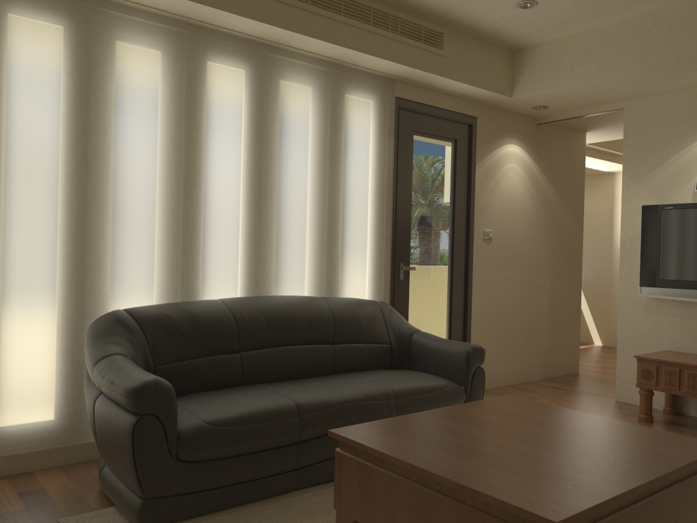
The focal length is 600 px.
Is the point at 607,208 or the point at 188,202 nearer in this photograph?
the point at 188,202

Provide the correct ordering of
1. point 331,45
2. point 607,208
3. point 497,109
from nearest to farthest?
point 331,45 → point 497,109 → point 607,208

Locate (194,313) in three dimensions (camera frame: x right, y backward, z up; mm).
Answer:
(-864, -3381, -292)

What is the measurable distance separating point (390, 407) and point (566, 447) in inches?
48.3

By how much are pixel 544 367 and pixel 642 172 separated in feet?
7.09

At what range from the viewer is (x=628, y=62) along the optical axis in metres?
4.42

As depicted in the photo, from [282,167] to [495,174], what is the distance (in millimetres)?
2330

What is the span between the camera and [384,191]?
471 centimetres

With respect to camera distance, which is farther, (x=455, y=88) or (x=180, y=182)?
(x=455, y=88)

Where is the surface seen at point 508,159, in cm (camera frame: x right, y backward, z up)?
(151, -570, 97)

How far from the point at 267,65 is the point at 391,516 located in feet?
9.78

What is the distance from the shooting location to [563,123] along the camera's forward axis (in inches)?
242

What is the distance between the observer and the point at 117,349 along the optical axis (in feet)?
9.94

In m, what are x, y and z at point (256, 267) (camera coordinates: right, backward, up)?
(-0.61, -4.02, -0.04)

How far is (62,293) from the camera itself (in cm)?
328

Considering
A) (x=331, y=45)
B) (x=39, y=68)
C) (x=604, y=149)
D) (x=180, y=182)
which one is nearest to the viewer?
(x=39, y=68)

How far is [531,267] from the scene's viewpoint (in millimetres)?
5976

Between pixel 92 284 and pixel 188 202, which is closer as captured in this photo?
pixel 92 284

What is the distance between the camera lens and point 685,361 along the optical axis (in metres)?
4.36

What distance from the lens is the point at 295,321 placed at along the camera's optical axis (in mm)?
3734

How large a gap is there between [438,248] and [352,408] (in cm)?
232

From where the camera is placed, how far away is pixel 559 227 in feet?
20.5

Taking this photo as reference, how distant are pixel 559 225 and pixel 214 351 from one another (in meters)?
4.22
